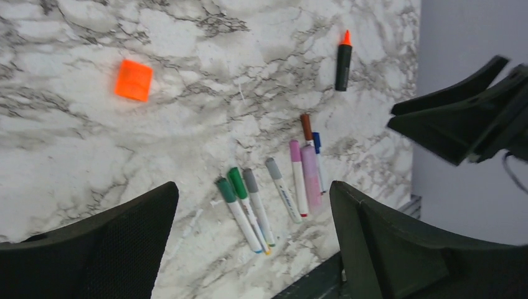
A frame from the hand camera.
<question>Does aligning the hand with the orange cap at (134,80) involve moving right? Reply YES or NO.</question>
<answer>NO.</answer>
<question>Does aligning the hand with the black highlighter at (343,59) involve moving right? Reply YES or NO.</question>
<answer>YES.</answer>
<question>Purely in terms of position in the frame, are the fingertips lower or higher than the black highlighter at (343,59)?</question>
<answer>Lower.</answer>
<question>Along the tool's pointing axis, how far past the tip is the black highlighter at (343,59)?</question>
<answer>31.8cm.</answer>
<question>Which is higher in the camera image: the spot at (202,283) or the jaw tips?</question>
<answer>The jaw tips.</answer>
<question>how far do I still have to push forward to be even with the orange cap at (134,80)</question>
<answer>11.7cm.</answer>
